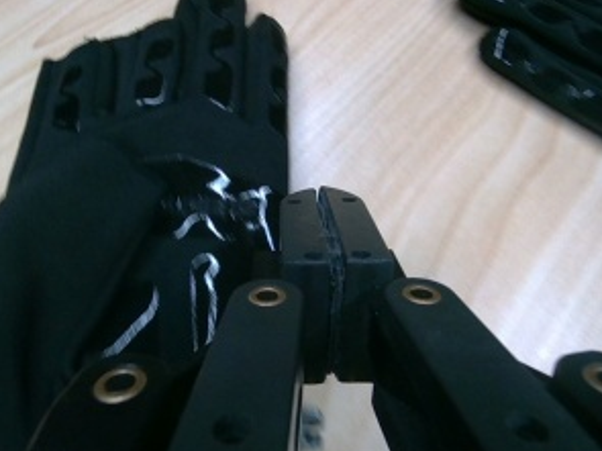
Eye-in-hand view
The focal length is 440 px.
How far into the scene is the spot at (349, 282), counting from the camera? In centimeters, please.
Roughly 8 cm.

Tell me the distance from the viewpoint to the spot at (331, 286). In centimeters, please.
I'd estimate 9 cm.

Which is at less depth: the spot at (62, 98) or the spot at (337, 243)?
That would be the spot at (337, 243).

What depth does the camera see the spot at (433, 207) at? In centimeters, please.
The spot at (433, 207) sits about 16 cm away.

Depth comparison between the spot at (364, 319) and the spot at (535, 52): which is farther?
the spot at (535, 52)

